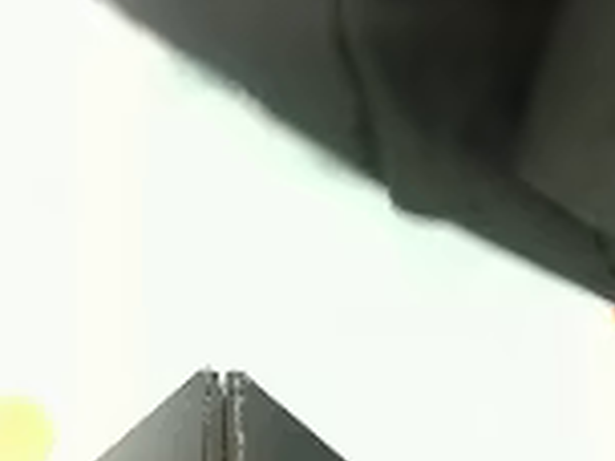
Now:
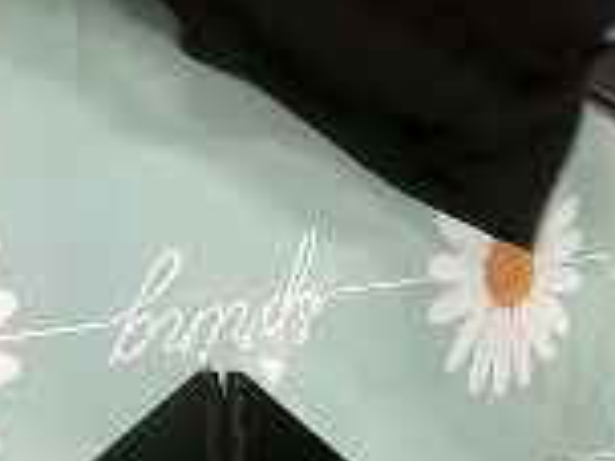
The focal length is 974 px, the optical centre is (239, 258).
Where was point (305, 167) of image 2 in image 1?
[404, 235]
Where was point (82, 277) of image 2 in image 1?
[209, 355]
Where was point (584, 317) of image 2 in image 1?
out of view
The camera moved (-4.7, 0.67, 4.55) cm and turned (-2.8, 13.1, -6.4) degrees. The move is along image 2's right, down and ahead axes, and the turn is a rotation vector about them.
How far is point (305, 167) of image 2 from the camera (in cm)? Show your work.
In image 1: (404, 235)
Lens distortion: small
Corrected for the turn = (404, 235) rotated by (2.8, -13.1, 6.4) degrees = (184, 194)
Shift in x = 184 − 305 = -121 px
Pixels from centre = 184 − 239 = -55 px
Depth = (focal length × move right − pixels from centre × move ahead) / shift = (974 × (-4.7) − (-55) × 4.55) / (-121) = (-4577.8 − (-250.25)) / (-121) = -4327.55 / (-121) = 35.8 cm
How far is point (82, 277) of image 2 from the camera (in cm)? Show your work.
In image 1: (209, 355)
Lens distortion: small
Corrected for the turn = (209, 355) rotated by (2.8, -13.1, 6.4) degrees = (-27, 293)
Shift in x = -27 − 82 = -109 px
Pixels from centre = -27 − 239 = -266 px
Depth = (focal length × move right − pixels from centre × move ahead) / shift = (974 × (-4.7) − (-266) × 4.55) / (-109) = (-4577.8 − (-1210.3)) / (-109) = -3367.5 / (-109) = 30.9 cm
